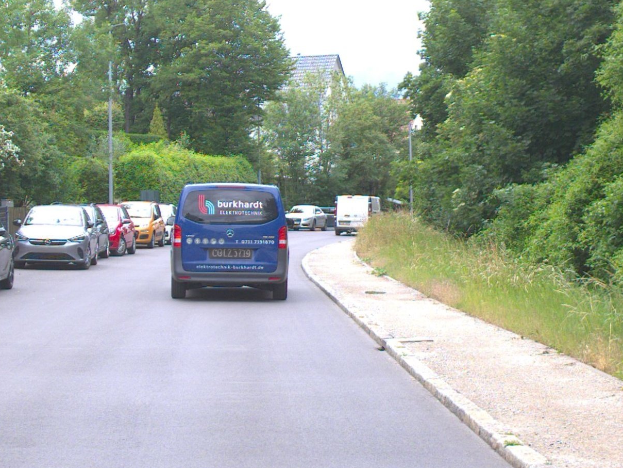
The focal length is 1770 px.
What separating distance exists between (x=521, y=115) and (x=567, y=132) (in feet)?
3.56

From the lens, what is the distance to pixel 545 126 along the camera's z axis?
39.6m

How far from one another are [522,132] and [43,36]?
2797cm

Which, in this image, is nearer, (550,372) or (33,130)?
(550,372)

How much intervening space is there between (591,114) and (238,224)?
13.8 meters

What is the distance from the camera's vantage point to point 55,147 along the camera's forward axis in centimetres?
5413

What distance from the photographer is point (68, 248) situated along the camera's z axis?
39078mm

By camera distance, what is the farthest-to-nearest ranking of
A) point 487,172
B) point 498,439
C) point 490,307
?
point 487,172 → point 490,307 → point 498,439

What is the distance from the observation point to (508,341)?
19.3m

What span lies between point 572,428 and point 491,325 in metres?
10.3

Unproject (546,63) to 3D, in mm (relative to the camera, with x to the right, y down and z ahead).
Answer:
(5249, -3782, 39680)

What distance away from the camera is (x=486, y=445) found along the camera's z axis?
38.5 ft

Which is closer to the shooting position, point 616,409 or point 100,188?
point 616,409

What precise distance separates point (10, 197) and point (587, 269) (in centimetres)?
2809

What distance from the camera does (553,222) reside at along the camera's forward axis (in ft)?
99.2

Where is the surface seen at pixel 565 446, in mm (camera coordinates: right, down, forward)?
(1583, 1314, 11075)

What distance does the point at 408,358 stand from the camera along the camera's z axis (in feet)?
58.1

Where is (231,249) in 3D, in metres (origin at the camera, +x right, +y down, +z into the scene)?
(-1.23, 0.24, 26.97)

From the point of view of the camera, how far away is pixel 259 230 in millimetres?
26997

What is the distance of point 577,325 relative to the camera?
58.2ft

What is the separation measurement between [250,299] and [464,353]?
1150 cm

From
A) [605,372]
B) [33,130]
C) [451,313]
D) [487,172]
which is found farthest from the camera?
[33,130]

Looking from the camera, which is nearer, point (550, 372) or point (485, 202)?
point (550, 372)
